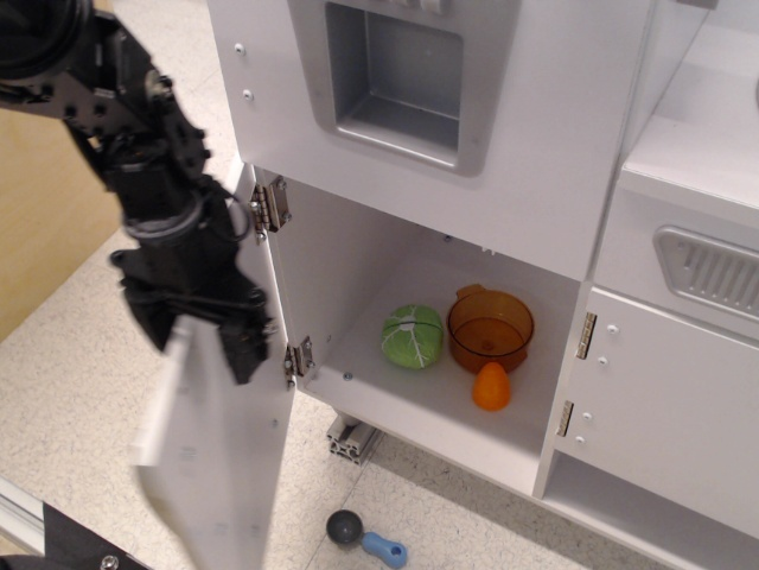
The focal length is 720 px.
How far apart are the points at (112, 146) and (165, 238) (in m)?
0.05
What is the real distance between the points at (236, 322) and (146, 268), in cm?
6.3
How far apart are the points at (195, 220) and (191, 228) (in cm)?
1.0
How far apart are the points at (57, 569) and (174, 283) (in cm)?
16.4
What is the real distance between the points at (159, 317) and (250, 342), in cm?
7.1
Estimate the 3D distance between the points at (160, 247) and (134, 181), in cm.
4.1
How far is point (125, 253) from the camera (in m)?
0.41
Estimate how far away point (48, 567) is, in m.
0.26
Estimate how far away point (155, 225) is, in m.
0.36
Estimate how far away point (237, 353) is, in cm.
39.9
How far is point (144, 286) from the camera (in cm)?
42.0
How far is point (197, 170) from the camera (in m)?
0.36
